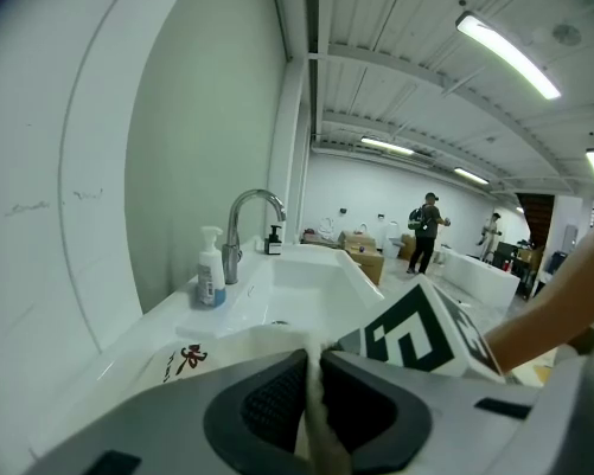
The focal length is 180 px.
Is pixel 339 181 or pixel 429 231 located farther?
pixel 339 181

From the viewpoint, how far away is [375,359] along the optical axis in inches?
3.49

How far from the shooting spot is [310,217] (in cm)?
469.0

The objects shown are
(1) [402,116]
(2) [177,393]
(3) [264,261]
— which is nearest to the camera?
(2) [177,393]

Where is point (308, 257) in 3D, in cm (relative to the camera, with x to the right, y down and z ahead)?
(5.8, 9.9, 87.5)

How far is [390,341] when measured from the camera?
88mm

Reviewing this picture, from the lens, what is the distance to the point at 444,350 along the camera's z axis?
0.06 m

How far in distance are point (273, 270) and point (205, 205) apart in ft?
1.30

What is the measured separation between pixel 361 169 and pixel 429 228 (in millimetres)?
2346

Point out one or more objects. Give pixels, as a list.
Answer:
- cloth (323,438)

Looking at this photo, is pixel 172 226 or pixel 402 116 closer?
pixel 172 226

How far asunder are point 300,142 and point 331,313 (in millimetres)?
2752

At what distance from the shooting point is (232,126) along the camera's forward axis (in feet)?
2.65

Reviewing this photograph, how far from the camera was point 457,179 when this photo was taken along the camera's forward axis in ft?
13.00

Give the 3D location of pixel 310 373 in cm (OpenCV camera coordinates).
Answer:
(0.7, 8.1, 8.8)

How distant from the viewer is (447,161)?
3589 mm

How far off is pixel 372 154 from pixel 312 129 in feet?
5.55

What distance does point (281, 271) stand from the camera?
79.9 cm
